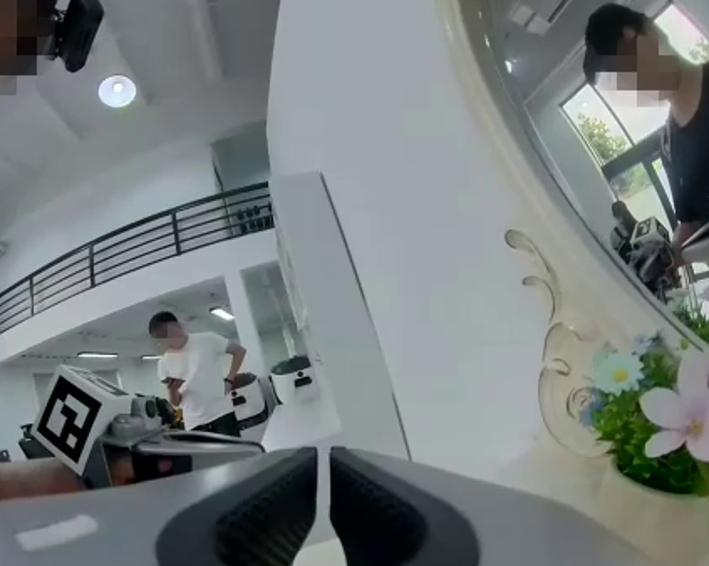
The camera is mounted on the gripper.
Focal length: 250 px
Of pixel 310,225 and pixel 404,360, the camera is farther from pixel 310,225.
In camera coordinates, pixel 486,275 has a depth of 40 centimeters.
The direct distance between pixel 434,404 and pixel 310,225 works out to 87 centimeters.
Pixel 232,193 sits 367 centimeters from the camera.
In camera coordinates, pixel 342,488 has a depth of 8 centimeters.
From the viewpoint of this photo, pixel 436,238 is 52 centimeters away.
